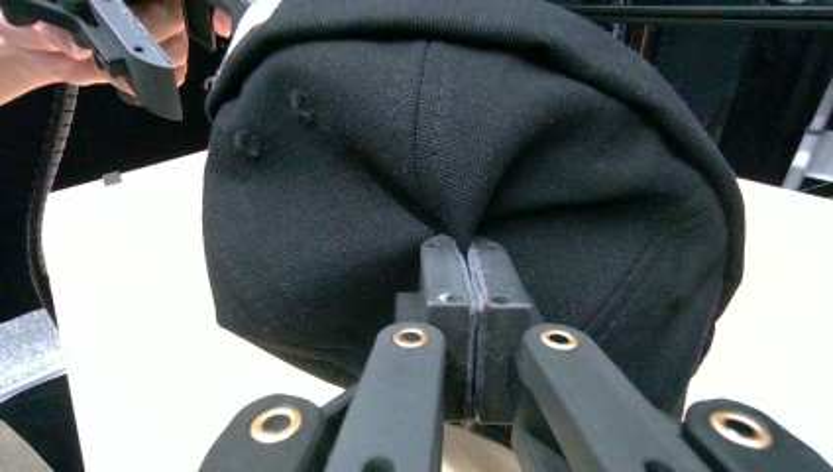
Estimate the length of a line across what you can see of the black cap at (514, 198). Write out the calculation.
True span: about 15.8 cm
Edges: (207, 174), (741, 216)
Span in pixels = sqrt((741 - 207)^2 + (216 - 174)^2) = 536 px
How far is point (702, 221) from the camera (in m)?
0.113
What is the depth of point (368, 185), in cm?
11.2
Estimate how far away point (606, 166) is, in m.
0.106
